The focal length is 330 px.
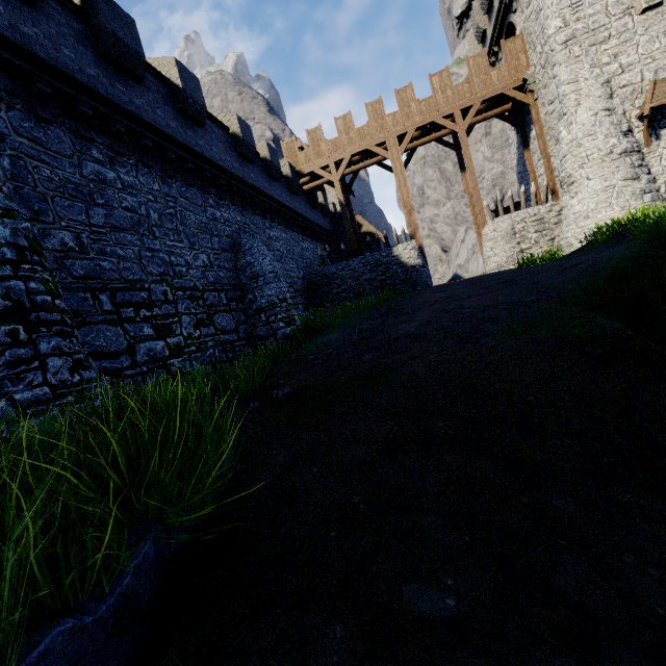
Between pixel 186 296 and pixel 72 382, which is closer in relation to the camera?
pixel 72 382

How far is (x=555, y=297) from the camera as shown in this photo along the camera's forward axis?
25.3 feet

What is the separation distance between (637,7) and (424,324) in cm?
1831

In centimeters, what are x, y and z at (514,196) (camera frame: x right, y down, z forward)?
(2340, -1763, 4291)

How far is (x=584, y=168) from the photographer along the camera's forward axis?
1558 cm

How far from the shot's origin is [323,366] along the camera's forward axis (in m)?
7.86

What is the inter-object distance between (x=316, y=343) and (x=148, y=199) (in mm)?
7063

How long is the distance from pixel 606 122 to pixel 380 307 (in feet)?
42.5

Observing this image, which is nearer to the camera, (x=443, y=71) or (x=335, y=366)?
(x=335, y=366)

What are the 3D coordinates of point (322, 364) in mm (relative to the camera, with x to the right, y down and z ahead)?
(-265, 769, 8070)

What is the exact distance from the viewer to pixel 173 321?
1036 centimetres

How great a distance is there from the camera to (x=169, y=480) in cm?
233

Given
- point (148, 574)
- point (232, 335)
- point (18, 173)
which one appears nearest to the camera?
point (148, 574)

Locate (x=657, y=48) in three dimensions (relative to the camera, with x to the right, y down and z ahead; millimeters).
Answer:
(14039, -12326, 14422)

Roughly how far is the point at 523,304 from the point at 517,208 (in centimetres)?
4475

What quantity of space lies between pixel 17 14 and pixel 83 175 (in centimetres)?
332

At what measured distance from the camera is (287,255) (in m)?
20.5

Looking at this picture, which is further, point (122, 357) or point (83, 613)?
point (122, 357)

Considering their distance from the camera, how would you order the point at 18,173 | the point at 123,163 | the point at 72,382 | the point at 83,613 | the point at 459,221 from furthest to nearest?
the point at 459,221, the point at 123,163, the point at 18,173, the point at 72,382, the point at 83,613

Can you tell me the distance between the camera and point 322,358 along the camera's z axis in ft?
28.5

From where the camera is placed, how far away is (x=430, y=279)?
67.8ft

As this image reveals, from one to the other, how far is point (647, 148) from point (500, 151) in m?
31.9

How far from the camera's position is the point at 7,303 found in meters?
5.23
